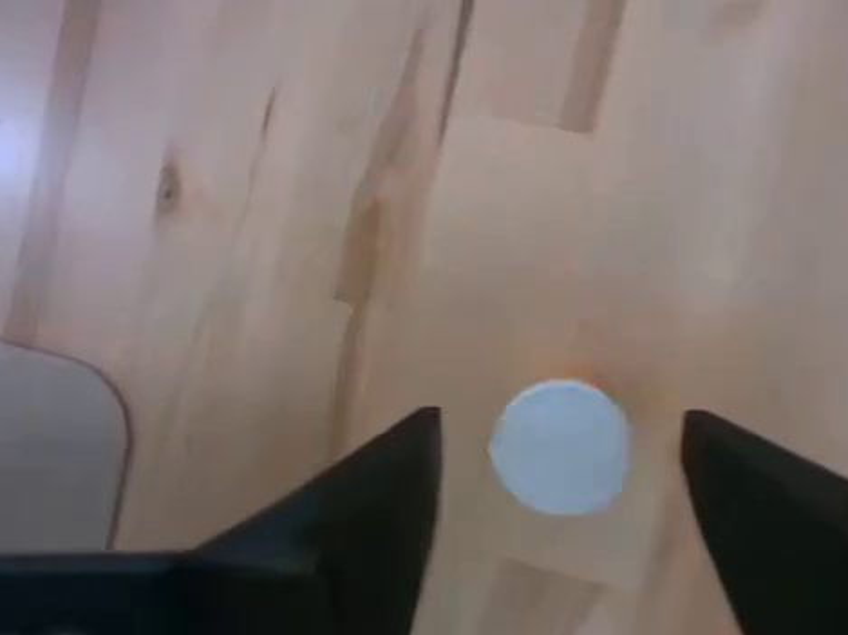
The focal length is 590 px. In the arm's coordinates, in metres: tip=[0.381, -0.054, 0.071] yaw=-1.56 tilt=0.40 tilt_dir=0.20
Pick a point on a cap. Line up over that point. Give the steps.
Cap: at (559, 445)
Going straight down, the gripper lands at: (565, 430)
Gap right in the picture: about -0.002 m
Gap up in the picture: about -0.003 m
Picture right, in the arm's axes = (cos(yaw), sin(yaw)) = (cos(-1.56), sin(-1.56)) = (0.011, -1.000)
Picture up, in the arm's axes = (-sin(yaw), cos(yaw)) = (1.000, 0.011)
Move = gap right * picture right + gap up * picture up = -0.002 * (0.011, -1.000) + (-0.003) * (1.000, 0.011) = (-0.003, 0.002) m
Target = tip + move = (0.381, -0.054) + (-0.003, 0.002) = (0.378, -0.052) m
Length of the move = sqrt((-0.003)^2 + 0.002^2) = 0.004 m
Lined up to begin with (within 0.02 m)? 0.004 < 0.02, so yes
